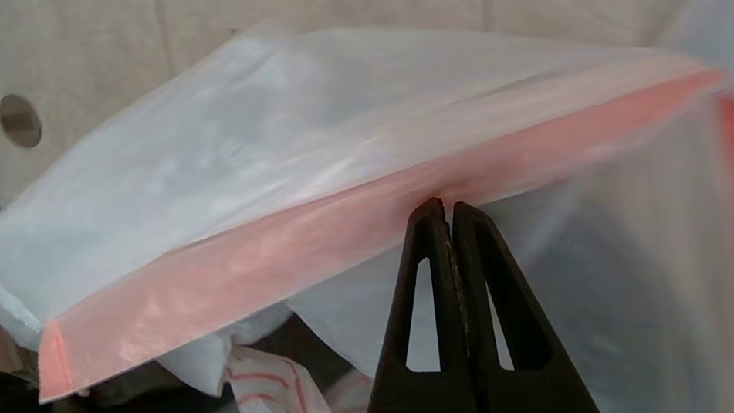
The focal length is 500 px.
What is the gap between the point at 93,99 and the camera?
22.11 inches

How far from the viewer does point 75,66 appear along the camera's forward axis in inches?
21.97

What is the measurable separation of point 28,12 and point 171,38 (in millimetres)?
177

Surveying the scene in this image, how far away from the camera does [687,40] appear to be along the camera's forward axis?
0.31m

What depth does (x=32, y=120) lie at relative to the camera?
603 millimetres

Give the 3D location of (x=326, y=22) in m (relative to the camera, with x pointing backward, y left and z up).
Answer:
(-0.446, 0.034, 0.160)

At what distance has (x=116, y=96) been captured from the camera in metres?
0.55

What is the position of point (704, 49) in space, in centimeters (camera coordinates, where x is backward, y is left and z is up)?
(-30.4, -21.6, 10.1)

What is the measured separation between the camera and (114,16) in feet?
1.72

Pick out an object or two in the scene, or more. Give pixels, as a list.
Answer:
- pink strip (451, 176)

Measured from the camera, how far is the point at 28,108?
599mm

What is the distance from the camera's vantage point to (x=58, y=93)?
1.894 feet

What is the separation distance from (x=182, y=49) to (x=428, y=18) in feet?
0.81

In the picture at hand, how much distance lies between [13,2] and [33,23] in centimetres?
3.0
